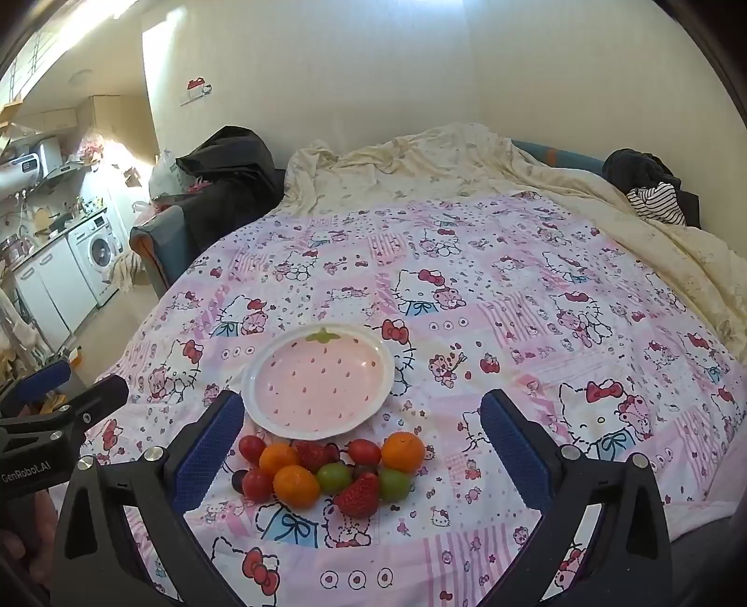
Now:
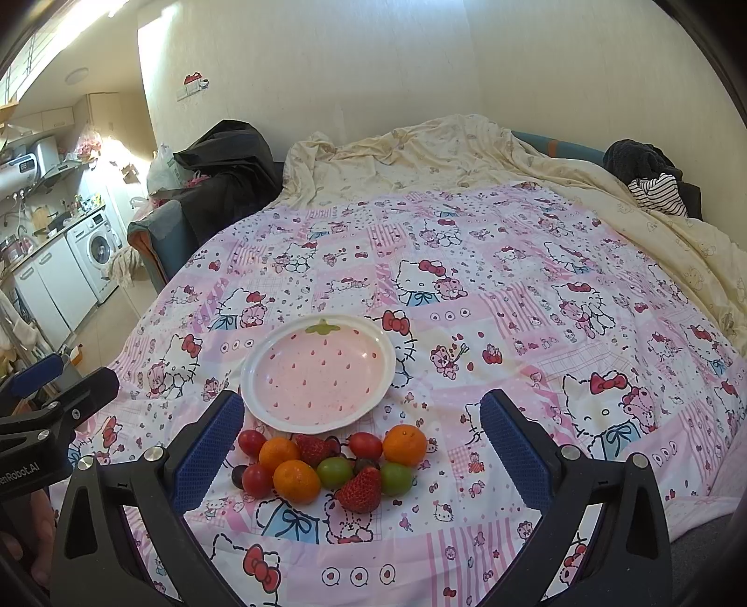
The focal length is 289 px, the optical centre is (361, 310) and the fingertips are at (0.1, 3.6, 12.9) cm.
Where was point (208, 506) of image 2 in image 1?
[209, 510]
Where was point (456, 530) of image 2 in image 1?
[452, 535]
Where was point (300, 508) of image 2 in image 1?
[300, 512]
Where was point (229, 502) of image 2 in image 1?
[230, 506]
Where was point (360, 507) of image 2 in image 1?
[358, 512]
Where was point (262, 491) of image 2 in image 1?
[261, 496]
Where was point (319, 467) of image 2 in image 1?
[318, 473]
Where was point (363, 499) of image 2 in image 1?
[361, 504]
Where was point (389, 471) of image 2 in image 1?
[387, 477]
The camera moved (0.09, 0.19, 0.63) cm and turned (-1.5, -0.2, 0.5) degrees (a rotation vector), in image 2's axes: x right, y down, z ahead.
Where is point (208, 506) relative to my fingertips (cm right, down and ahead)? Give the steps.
Match in image 1: (209, 510)
Lens distortion: too large to triangulate
Estimated depth ≈ 20.7 cm
Right of the camera ≈ -15.2 cm
Down from the camera ≈ 19.5 cm
From the fingertips = (right, down, depth) - fingertips = (-15.2, 19.5, 20.7) - (0.1, 3.6, 12.9) = (-15.3, 15.9, 7.8) cm
If I closed now, would that point be between the fingertips? no
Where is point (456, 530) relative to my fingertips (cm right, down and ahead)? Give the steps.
Match in image 1: (452, 535)
Lens distortion: too large to triangulate
Estimated depth ≈ 17.3 cm
Right of the camera ≈ 7.6 cm
Down from the camera ≈ 17.7 cm
From the fingertips = (right, down, depth) - fingertips = (7.6, 17.7, 17.3) - (0.1, 3.6, 12.9) = (7.5, 14.1, 4.4) cm
If I closed now, would that point be between the fingertips? no
